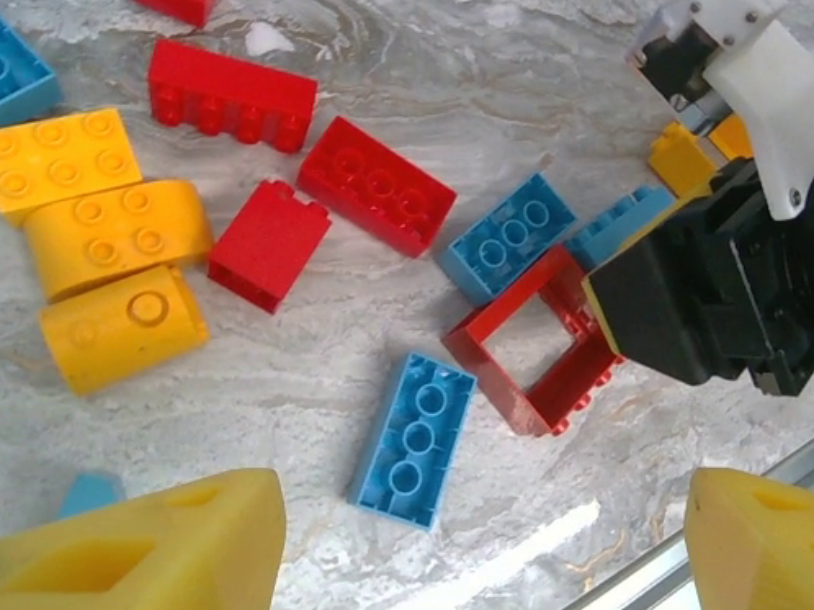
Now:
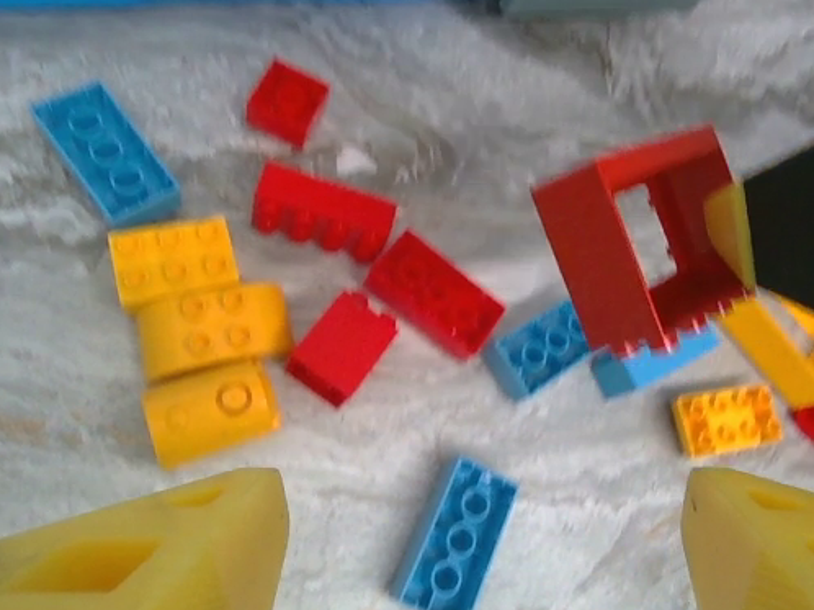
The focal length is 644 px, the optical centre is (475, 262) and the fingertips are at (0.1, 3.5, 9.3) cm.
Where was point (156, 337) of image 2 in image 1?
[50, 249]
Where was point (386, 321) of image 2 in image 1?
[317, 214]
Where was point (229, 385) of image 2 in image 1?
[141, 295]
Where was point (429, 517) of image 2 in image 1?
[382, 418]
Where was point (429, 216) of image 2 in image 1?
[357, 98]
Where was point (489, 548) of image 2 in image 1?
[449, 444]
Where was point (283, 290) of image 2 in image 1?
[196, 187]
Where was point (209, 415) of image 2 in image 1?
[122, 329]
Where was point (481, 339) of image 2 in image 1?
[431, 233]
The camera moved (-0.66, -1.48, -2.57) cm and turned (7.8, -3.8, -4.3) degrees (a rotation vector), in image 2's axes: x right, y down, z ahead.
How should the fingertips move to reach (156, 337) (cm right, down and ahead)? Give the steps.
Same point in image 1: (50, 249)
Lens distortion: small
Corrected for the turn = (50, 249) rotated by (-7.8, 3.8, 4.3) degrees = (106, 306)
Disparity in x = 106 - 156 = -50 px
Pixels from centre = 106 - 475 = -369 px
Depth = (focal length × move right - pixels from centre × move ahead) / disparity = (644 × (-0.66) - (-369) × (-2.57)) / (-50) = (-425.04 - 948.33) / (-50) = -1373.37 / (-50) = 27.5 cm
Right of the camera = (x - centre x) × depth / focal length = (156 - 475) × 27.5 / 644 = -13.6 cm
Down from the camera = (y - centre y) × depth / focal length = (337 - 262) × 27.5 / 644 = 3.2 cm
Offset = (right, down, depth) - fingertips = (-13.6, 3.2, 27.5) - (0.1, 3.5, 9.3) = (-13.7, -0.3, 18.2) cm
Would closing now pinch that exact spot? no
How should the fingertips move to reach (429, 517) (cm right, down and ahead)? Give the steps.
Same point in image 1: (382, 418)
Lens distortion: small
Corrected for the turn = (382, 418) rotated by (-7.8, 3.8, 4.3) degrees = (407, 507)
Disparity in x = 407 - 429 = -22 px
Pixels from centre = 407 - 475 = -68 px
Depth = (focal length × move right - pixels from centre × move ahead) / disparity = (644 × (-0.66) - (-68) × (-2.57)) / (-22) = (-425.04 - 174.76) / (-22) = -599.8 / (-22) = 27.3 cm
Right of the camera = (x - centre x) × depth / focal length = (429 - 475) × 27.3 / 644 = -1.9 cm
Down from the camera = (y - centre y) × depth / focal length = (517 - 262) × 27.3 / 644 = 10.8 cm
Offset = (right, down, depth) - fingertips = (-1.9, 10.8, 27.3) - (0.1, 3.5, 9.3) = (-2.0, 7.3, 18.0) cm
Would closing now pinch that exact spot? no
